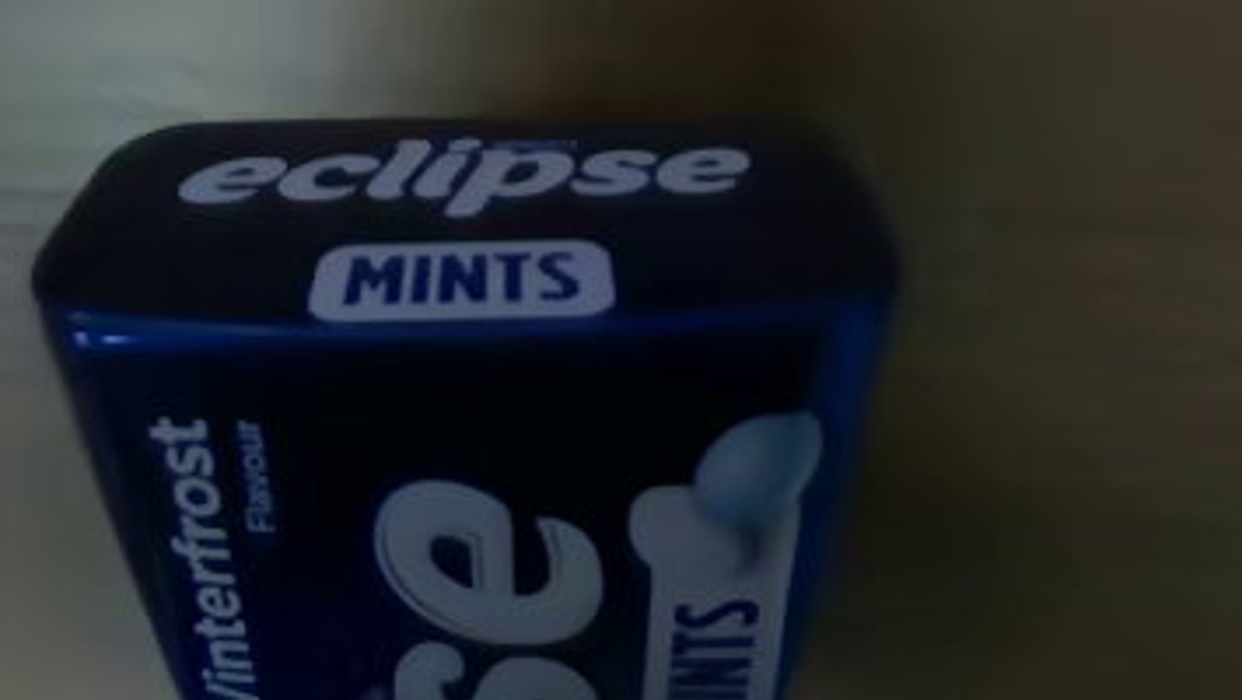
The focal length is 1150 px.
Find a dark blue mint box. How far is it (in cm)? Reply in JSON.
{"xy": [463, 351], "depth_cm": 5.2}
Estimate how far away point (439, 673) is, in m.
0.061
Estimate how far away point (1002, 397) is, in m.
0.122
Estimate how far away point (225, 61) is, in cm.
11.3
